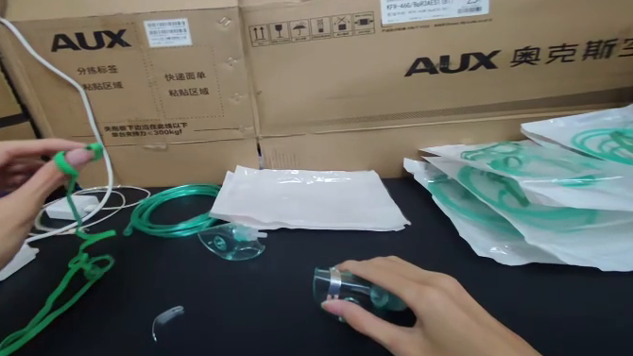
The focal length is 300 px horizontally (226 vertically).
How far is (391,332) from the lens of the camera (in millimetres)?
250

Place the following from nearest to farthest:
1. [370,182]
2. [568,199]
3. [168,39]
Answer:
[568,199] → [168,39] → [370,182]

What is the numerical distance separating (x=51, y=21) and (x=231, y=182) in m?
0.422

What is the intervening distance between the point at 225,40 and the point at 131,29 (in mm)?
141

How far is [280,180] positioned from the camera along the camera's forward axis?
0.515 meters

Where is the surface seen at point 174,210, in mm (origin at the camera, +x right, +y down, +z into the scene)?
(-222, 68, 458)

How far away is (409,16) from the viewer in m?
0.390

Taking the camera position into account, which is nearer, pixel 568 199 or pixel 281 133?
pixel 568 199

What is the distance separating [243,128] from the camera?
474mm

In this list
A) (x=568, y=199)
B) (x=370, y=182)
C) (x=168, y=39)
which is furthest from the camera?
(x=370, y=182)

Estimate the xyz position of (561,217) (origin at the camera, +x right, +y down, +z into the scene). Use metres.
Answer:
(0.269, 0.052, 0.406)

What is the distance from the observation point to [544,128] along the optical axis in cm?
49.5

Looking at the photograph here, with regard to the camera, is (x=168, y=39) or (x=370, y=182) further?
(x=370, y=182)

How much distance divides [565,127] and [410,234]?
32.6cm

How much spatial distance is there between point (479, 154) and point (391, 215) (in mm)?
171

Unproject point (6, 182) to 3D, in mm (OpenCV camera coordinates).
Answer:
(-230, 7, 194)

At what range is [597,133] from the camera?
473mm

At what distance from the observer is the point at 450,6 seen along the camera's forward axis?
38.8 cm

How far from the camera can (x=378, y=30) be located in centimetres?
39.5

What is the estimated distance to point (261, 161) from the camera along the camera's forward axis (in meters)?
0.522

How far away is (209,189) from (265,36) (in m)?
0.328

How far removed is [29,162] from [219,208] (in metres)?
0.239
